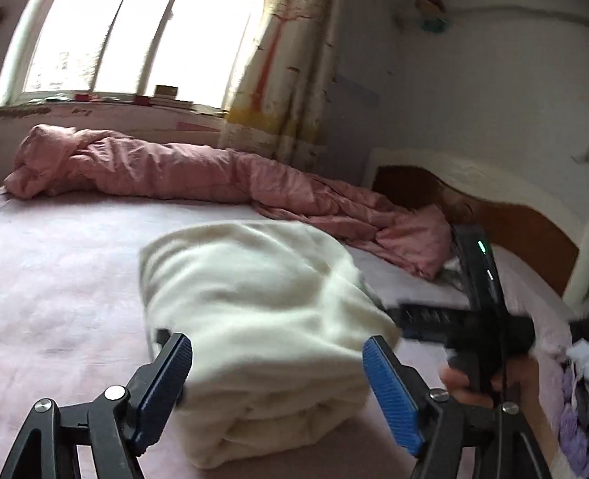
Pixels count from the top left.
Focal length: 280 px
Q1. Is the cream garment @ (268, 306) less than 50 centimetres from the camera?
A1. yes

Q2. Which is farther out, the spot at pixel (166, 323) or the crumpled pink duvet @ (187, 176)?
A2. the crumpled pink duvet @ (187, 176)

